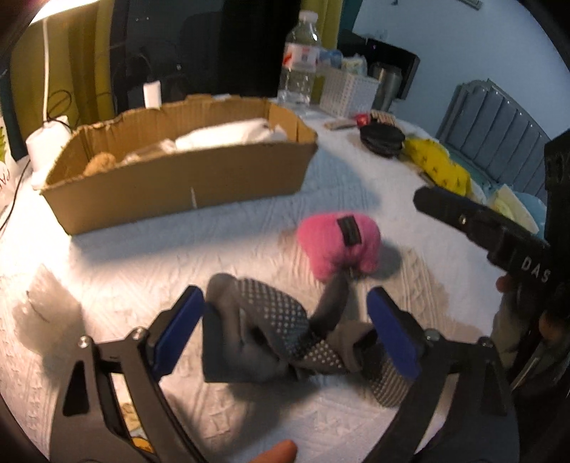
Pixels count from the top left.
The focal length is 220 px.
Tell me how far into the scene pixel (436, 341) sits, measured from the camera. Answer in centimetres. 6.0 centimetres
closest to cam between pixel (390, 94) and pixel (235, 372)? pixel (235, 372)
Which is further into the scene, pixel (355, 50) or pixel (416, 303)? pixel (355, 50)
what depth is pixel (132, 213) at
Answer in centimetres. 16.0 centimetres
camera to pixel (244, 149) distance pls
Answer in centimetres. 15.6 centimetres
How distant is pixel (436, 341) from pixel (235, 372)? Answer in centimetres. 9.4 centimetres
Please compute the straight-line distance between pixel (416, 303) and pixel (132, 213). Answer in centimetres. 26.8 centimetres
What is the true 3D distance from pixel (244, 149) to pixel (390, 94)? Answer in centimetres. 50.4 centimetres
